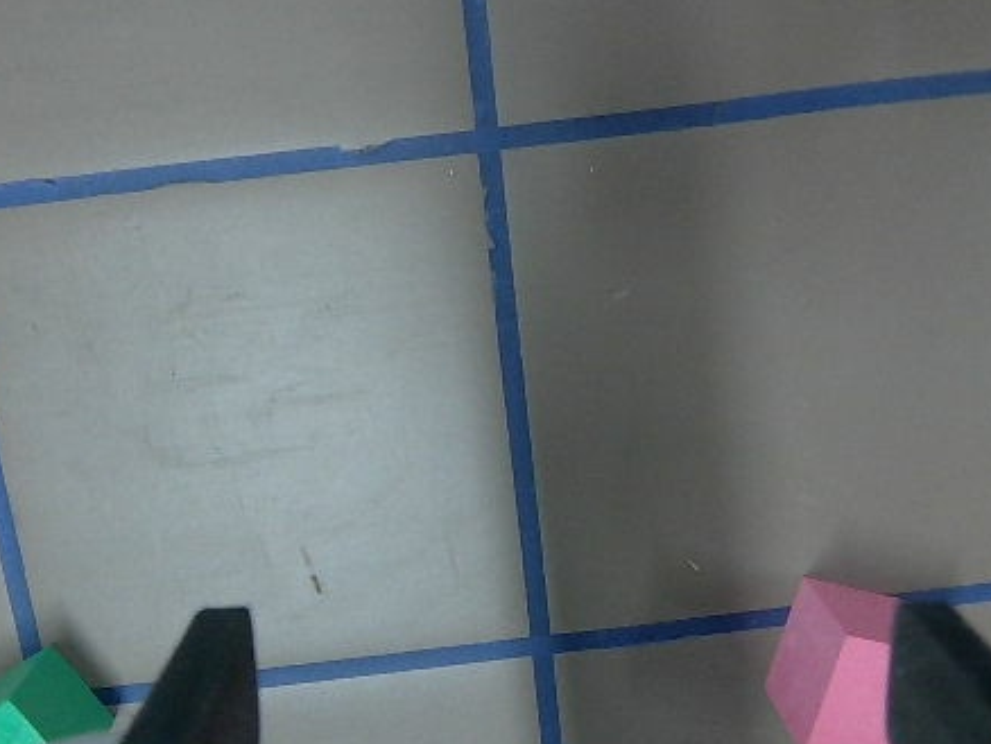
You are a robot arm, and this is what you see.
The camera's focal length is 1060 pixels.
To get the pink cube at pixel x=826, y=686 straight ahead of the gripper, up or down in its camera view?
down

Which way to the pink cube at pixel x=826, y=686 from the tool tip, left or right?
right

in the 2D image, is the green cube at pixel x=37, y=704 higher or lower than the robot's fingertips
lower

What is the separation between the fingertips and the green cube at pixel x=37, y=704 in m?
0.39

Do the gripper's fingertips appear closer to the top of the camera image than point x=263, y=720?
yes

